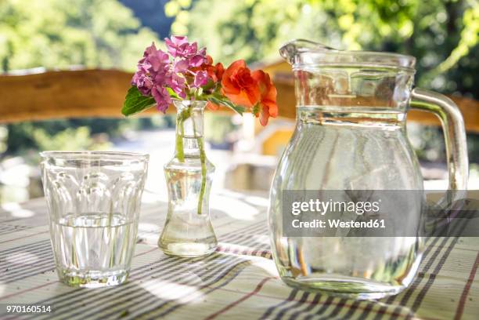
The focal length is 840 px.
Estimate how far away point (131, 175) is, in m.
0.602
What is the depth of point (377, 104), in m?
0.568
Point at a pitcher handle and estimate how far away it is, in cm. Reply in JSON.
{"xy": [449, 136], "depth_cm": 62.7}
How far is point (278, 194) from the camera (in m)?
0.583
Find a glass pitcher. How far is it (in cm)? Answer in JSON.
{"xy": [358, 162], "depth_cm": 56.3}
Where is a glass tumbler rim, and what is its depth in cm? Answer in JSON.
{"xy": [95, 155], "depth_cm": 59.2}
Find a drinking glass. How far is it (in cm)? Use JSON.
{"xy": [93, 212], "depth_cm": 58.9}
